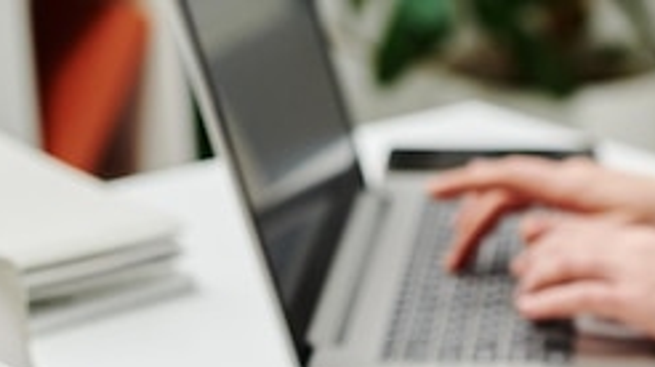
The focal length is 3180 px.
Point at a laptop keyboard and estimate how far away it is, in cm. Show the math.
Location: (467, 304)
Edges: (408, 269), (568, 360)
Apparent size = sqrt((568 - 408)^2 + (360 - 269)^2) = 184 px
True size: about 9.5 cm
Depth = focal length * true size / apparent size = 3180 * 9.5 / 184 = 164.2 cm
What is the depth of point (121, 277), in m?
1.73
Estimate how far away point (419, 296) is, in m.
1.67
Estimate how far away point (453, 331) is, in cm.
162.9
